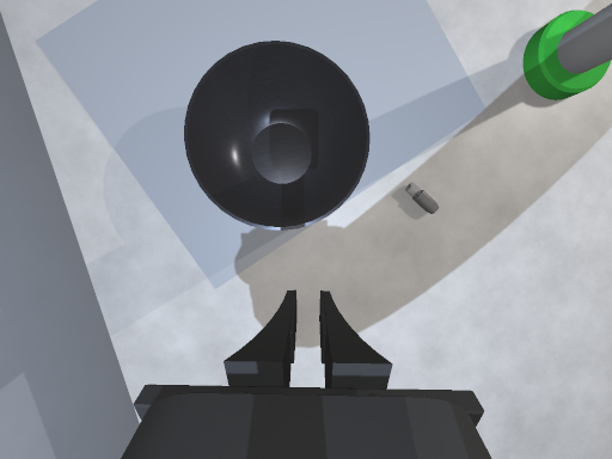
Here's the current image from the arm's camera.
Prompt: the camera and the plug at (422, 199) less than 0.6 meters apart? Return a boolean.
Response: true

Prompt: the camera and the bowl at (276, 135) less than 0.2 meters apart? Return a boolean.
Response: false

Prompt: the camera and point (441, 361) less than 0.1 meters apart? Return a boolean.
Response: false

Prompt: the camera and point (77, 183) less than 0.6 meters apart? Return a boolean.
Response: true

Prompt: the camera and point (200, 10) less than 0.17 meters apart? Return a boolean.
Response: false

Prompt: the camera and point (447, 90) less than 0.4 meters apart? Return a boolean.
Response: true

